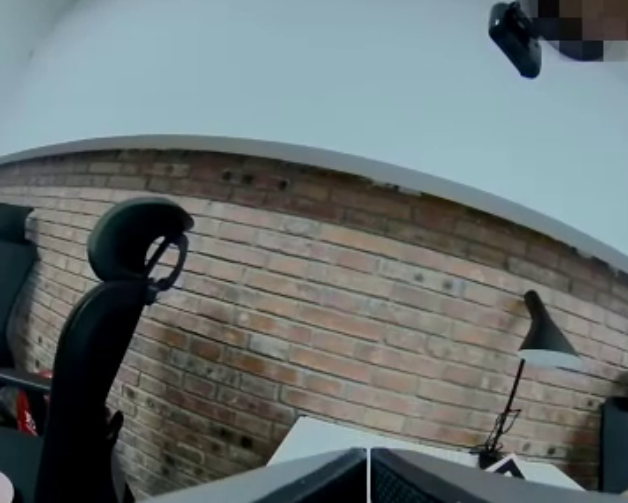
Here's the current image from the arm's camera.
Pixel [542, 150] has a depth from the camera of 0.595 m.
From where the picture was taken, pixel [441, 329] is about 0.647 m away.
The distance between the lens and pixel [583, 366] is 0.524 m.
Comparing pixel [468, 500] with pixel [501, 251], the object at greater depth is pixel [501, 251].
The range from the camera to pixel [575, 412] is 0.485 m.
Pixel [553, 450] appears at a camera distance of 0.465 m.
